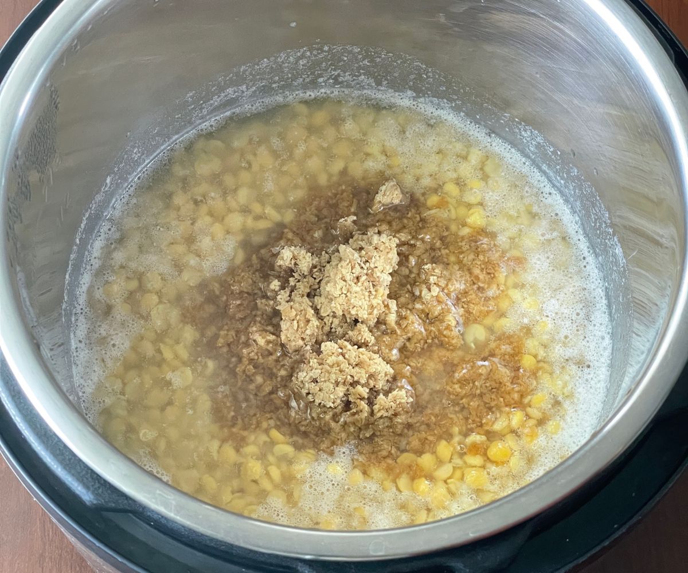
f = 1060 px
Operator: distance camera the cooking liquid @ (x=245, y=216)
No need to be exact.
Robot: 451 mm, roughly.
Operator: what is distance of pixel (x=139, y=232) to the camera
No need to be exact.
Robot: Close to 452 mm.
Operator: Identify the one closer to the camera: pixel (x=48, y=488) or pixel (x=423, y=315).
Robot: That's pixel (x=48, y=488).
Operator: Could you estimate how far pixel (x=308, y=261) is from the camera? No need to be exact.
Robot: Approximately 430 mm.
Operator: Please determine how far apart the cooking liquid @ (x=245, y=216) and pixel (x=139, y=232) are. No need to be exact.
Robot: 46 mm
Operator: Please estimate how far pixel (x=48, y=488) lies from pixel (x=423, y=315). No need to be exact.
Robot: About 165 mm, straight-line.
